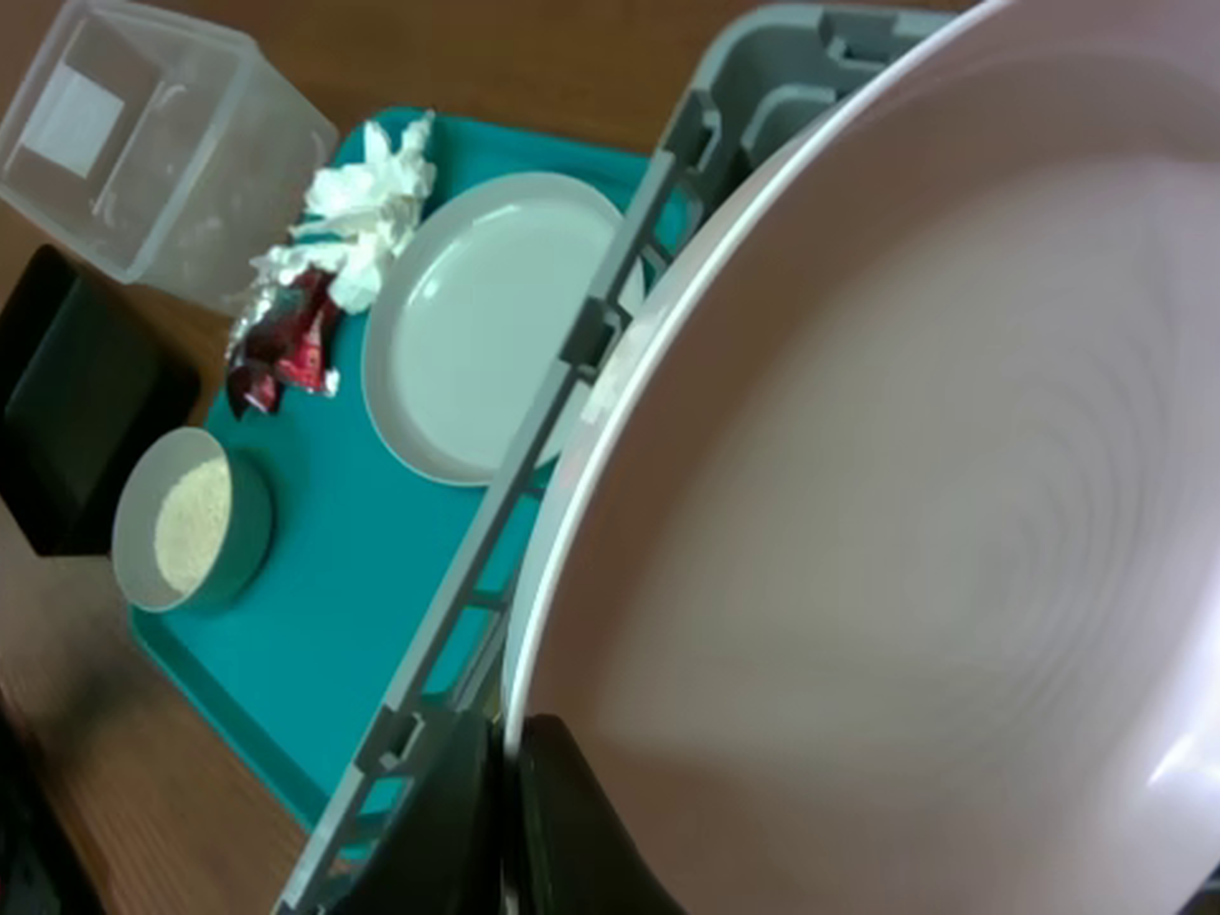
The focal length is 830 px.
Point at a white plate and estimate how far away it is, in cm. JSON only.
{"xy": [476, 306], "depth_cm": 49.3}
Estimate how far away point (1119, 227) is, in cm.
13.3
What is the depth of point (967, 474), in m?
0.14
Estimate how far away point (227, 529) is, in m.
0.50
